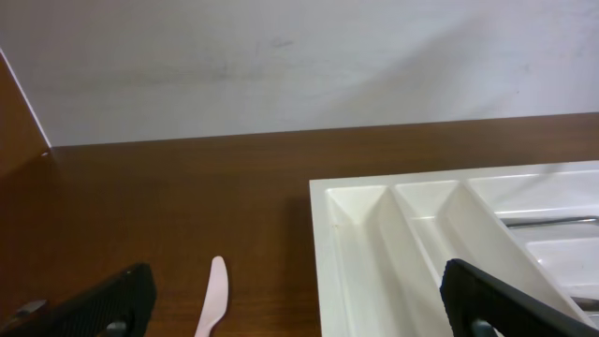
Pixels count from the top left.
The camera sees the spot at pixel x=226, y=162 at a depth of 53 centimetres.
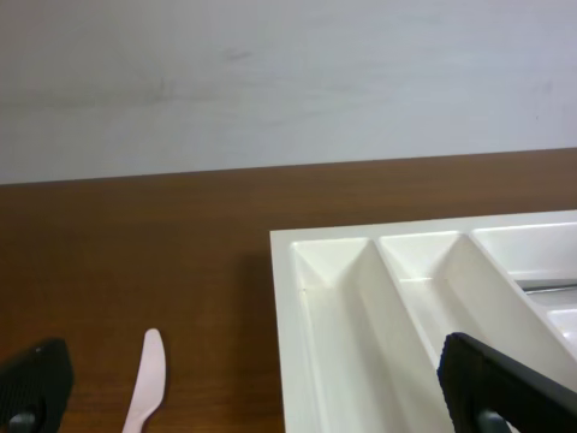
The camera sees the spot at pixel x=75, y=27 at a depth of 50 centimetres.
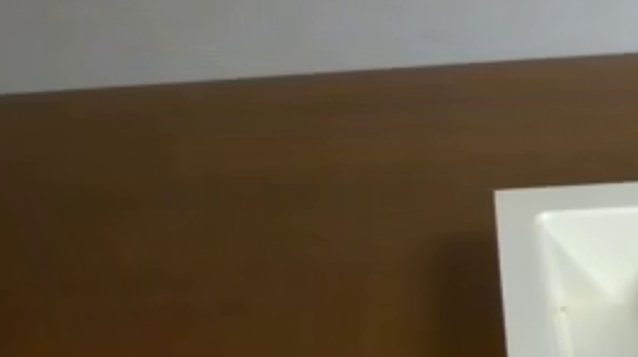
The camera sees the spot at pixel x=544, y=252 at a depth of 32 centimetres.
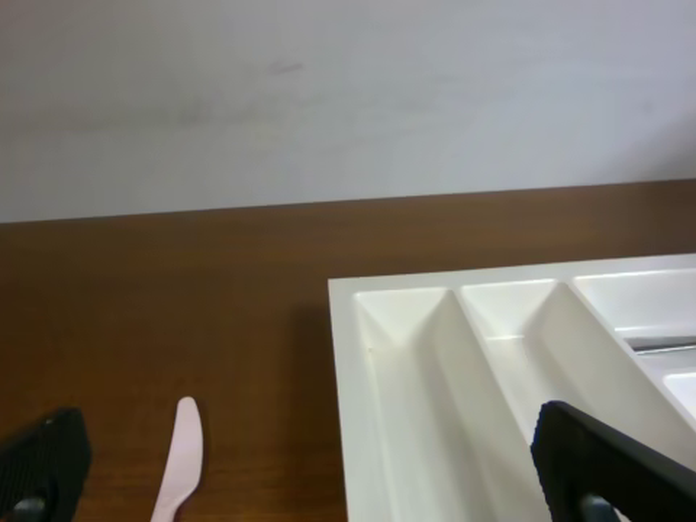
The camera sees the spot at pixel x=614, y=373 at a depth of 29 centimetres.
